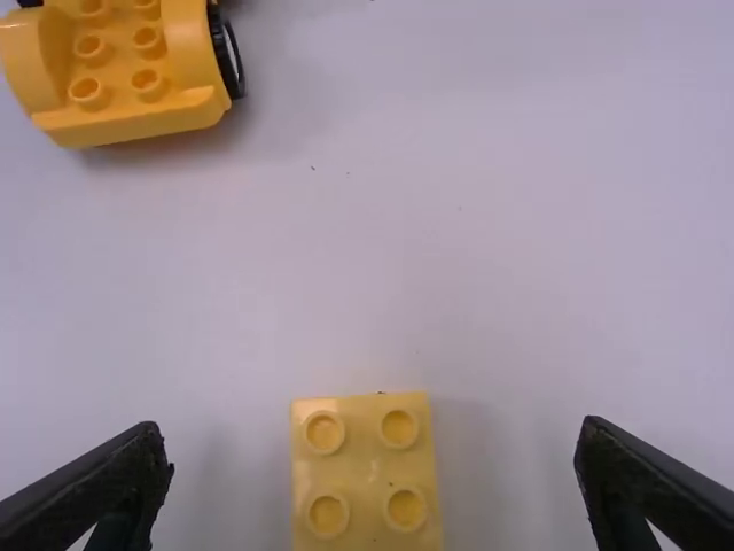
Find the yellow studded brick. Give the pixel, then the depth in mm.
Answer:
[365, 466], 96 mm

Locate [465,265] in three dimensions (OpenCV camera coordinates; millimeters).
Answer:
(28, -4, 133)

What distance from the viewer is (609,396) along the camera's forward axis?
0.398ft

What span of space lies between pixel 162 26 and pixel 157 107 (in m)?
0.023

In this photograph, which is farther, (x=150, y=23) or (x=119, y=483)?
(x=150, y=23)

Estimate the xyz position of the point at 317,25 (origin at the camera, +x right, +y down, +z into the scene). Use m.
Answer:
(-0.019, -0.092, 0.162)

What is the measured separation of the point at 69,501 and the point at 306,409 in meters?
0.046

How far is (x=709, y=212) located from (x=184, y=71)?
0.164m

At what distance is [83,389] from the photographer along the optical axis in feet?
0.394

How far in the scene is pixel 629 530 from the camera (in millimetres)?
80

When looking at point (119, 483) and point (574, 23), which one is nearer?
point (119, 483)

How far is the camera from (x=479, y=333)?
12.6 centimetres

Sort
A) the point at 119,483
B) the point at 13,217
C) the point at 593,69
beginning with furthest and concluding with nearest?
the point at 593,69
the point at 13,217
the point at 119,483

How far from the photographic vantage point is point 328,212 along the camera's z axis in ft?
0.451

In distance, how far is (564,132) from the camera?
0.486 feet

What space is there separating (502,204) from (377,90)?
5.8 cm

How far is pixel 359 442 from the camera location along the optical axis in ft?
0.320

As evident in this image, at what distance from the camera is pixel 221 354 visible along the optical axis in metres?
0.123
